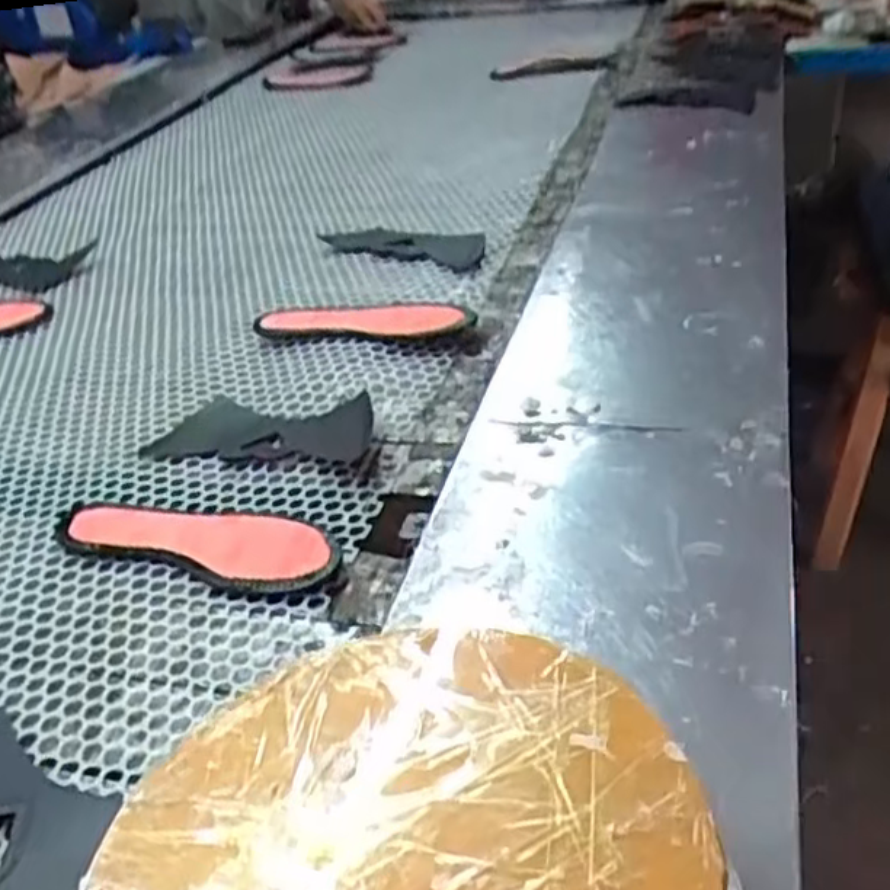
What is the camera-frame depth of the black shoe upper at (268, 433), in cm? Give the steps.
Edge pixels: (141, 448), (373, 439)
Physical size across the view ≈ 20.3 cm
Size in the image = √((373 - 141)² + (448 - 439)²) = 232 px
Focal length ≈ 900 px
Depth = focal length · physical size / size in the image = 900 · 20.3 / 232 = 78.8 cm
